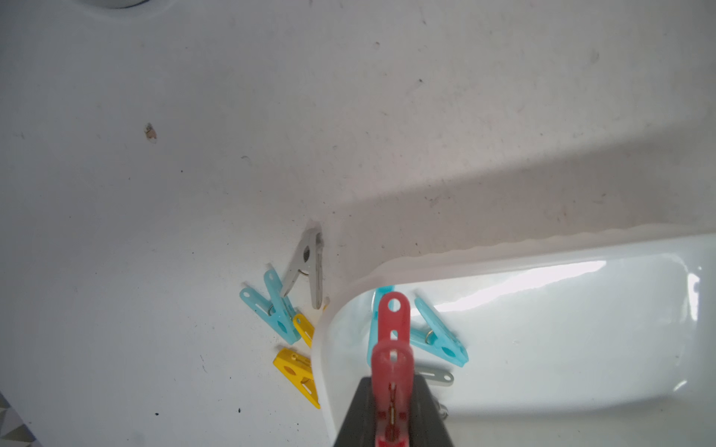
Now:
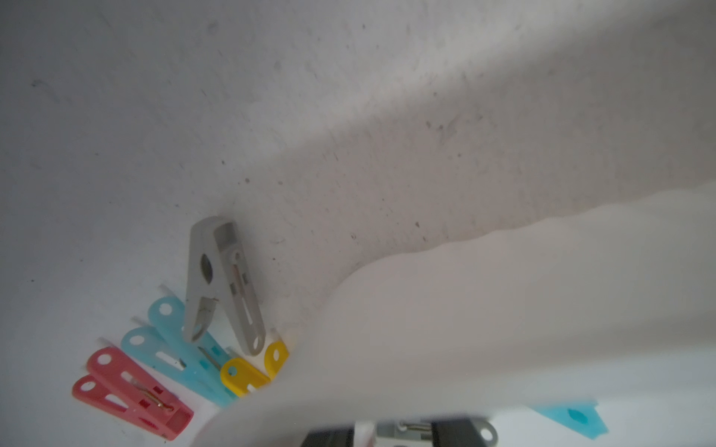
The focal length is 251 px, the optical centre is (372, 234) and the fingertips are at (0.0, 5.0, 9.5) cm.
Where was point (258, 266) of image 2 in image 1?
[328, 258]
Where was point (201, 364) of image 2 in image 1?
[284, 312]
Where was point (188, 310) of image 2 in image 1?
[288, 276]
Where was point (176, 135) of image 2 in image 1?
[303, 187]
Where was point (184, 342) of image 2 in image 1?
[279, 296]
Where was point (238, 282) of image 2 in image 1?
[318, 264]
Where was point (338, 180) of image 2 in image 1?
[379, 218]
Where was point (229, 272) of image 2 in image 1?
[317, 257]
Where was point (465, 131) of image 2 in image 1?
[442, 202]
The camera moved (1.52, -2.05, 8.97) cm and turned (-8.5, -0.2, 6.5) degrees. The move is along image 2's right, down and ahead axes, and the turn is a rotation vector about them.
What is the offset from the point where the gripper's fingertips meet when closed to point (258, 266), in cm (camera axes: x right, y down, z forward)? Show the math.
In image 1: (328, 258)
Lens distortion: small
Without the rotation = (328, 258) rotated by (8.5, 0.2, -6.5) degrees = (330, 226)
Shift in x = 330 − 258 = 72 px
Pixels from centre = 330 − 372 = -42 px
Depth = (focal length × move right − pixels from centre × move ahead) / shift = (251 × 1.52 − (-42) × 8.97) / 72 = (381.52 − (-376.74)) / 72 = 758.26 / 72 = 10.5 cm
Right of the camera = (x − centre x) × depth / focal length = (258 − 372) × 10.5 / 251 = -4.8 cm
Down from the camera = (y − centre y) × depth / focal length = (266 − 234) × 10.5 / 251 = 1.3 cm
Offset = (right, down, depth) − fingertips = (-4.8, 1.3, 10.5) − (0.0, 5.0, 9.5) = (-4.8, -3.7, 1.0) cm
Would the fingertips close on that exact spot? no
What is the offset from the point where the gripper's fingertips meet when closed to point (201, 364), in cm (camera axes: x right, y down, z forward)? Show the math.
In image 1: (284, 312)
Lens distortion: small
Without the rotation = (284, 312) rotated by (8.5, 0.2, -6.5) degrees = (295, 282)
Shift in x = 295 − 201 = 94 px
Pixels from centre = 295 − 372 = -77 px
Depth = (focal length × move right − pixels from centre × move ahead) / shift = (251 × 1.52 − (-77) × 8.97) / 94 = (381.52 − (-690.69)) / 94 = 1072.21 / 94 = 11.4 cm
Right of the camera ≈ -7.8 cm
Down from the camera ≈ 5.5 cm
Offset = (right, down, depth) − fingertips = (-7.8, 5.5, 11.4) − (0.0, 5.0, 9.5) = (-7.8, 0.5, 1.9) cm
Would the fingertips close on that exact spot? no
